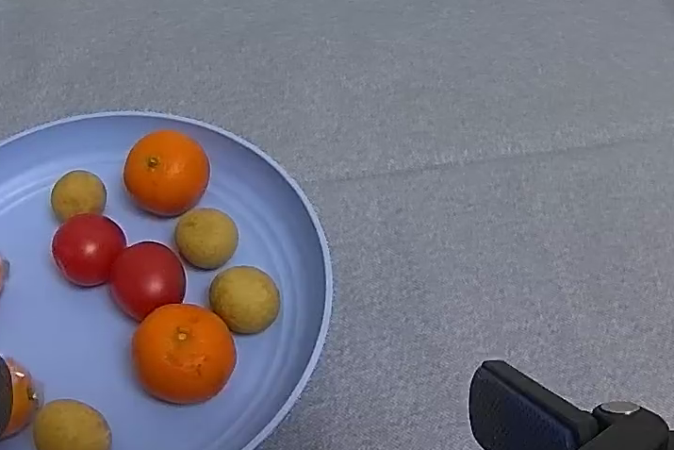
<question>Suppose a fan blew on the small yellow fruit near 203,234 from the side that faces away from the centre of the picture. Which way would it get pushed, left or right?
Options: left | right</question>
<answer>right</answer>
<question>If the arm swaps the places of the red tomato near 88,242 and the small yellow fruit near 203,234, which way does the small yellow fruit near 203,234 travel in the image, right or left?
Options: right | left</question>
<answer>left</answer>
